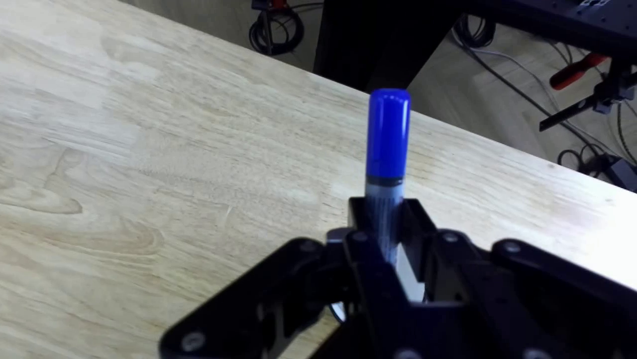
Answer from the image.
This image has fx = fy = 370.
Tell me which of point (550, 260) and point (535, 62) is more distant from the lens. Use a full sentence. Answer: Between point (535, 62) and point (550, 260), the one that lies farther from the camera is point (535, 62).
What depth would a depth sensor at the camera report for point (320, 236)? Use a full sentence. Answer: Point (320, 236) lies at roughly 0.420 meters from the camera.
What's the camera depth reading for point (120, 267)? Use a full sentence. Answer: Looking through the camera, point (120, 267) is about 0.391 meters away.
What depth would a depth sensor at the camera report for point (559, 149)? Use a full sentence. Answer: From the lens, point (559, 149) is about 1.287 meters away.
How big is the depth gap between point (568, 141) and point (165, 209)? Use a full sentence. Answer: Taking point (165, 209) as the reference, point (568, 141) is farther away by 0.887 meters.
